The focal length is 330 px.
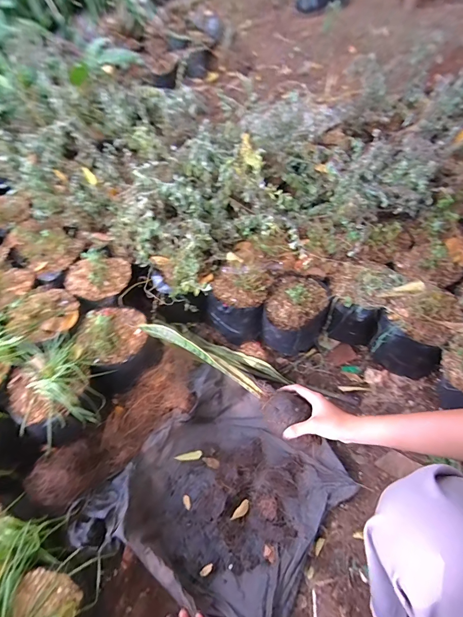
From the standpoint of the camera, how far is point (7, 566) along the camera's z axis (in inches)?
18.69

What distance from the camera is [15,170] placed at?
2.913 ft

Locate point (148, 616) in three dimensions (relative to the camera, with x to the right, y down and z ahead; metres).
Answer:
(-0.144, 0.533, 0.572)

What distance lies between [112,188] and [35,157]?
0.783 ft

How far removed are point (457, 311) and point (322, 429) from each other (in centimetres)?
39.4

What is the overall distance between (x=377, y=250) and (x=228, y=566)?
2.411 ft

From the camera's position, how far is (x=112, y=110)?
991 mm

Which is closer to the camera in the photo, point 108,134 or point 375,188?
point 375,188

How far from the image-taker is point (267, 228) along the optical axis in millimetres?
765

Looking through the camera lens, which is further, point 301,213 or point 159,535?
point 301,213

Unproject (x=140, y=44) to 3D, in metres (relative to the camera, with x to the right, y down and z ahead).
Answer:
(-0.418, -1.218, 1.525)

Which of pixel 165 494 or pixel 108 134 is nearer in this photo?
pixel 165 494

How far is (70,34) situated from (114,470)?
70.06 inches

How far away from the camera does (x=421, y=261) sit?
0.742 m

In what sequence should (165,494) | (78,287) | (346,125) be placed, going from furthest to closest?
(346,125) → (78,287) → (165,494)

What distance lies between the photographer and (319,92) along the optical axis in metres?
1.415

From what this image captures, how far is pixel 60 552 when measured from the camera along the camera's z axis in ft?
1.752

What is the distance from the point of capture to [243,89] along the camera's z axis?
1558mm

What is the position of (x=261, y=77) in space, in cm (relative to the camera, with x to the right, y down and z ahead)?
(14.3, -109.9, 157.4)

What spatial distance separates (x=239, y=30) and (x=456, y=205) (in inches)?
59.27

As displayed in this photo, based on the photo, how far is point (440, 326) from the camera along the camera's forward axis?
0.644 metres

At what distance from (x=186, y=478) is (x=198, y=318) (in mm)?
377

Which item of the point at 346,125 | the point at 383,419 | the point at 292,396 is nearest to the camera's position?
the point at 383,419
